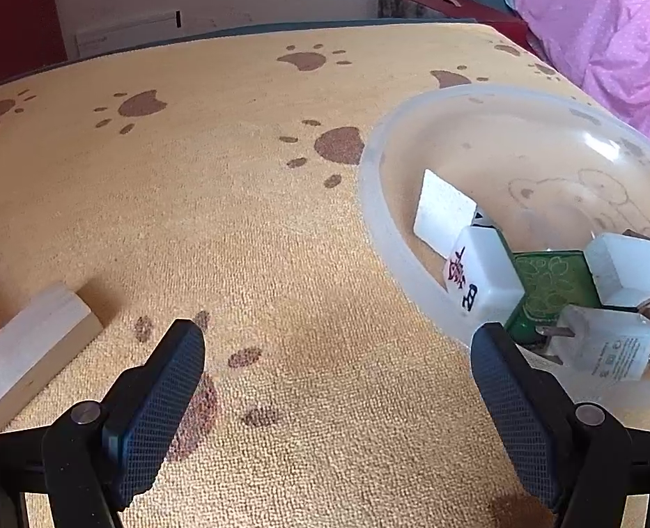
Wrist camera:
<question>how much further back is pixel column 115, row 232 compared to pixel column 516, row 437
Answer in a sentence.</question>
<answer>It's 0.125 m deeper.</answer>
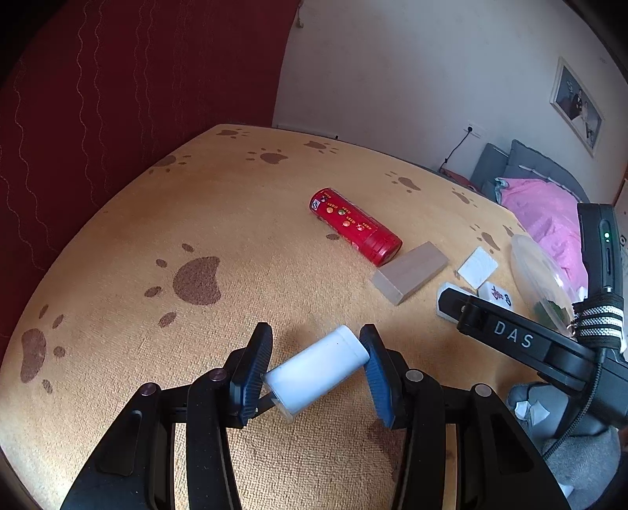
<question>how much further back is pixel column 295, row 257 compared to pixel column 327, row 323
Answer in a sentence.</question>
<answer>It's 0.036 m deeper.</answer>
